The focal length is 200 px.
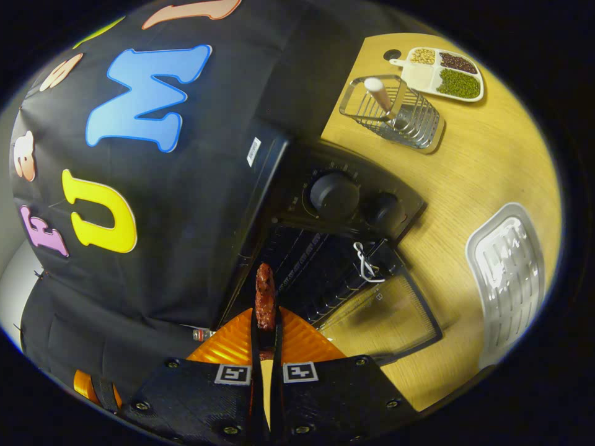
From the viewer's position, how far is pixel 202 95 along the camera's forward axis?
1.003ft

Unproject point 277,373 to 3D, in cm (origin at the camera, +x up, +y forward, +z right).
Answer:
(-7.0, 5.9, -0.4)

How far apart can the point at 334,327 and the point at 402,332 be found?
0.14 metres

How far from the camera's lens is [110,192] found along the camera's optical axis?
33.6cm

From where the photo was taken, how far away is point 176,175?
0.40 meters

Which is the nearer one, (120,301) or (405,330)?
(405,330)

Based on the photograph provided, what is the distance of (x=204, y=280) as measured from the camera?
0.60 metres

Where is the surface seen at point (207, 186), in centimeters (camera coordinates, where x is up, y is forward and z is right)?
(10.2, 43.5, -21.4)

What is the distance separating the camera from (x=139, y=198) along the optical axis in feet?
1.28

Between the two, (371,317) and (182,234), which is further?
(182,234)

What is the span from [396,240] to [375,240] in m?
0.04

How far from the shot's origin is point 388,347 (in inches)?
7.69

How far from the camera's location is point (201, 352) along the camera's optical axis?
6.7 centimetres

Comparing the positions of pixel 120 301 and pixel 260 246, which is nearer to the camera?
pixel 260 246

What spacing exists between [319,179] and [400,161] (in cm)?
18.5

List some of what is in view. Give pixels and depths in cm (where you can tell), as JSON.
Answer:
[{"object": "electric oven", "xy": [336, 205], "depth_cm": 14.7}, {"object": "desk", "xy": [478, 168]}, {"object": "white tray", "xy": [509, 279]}]

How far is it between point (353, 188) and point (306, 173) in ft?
0.12

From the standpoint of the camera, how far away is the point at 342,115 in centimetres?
37.0
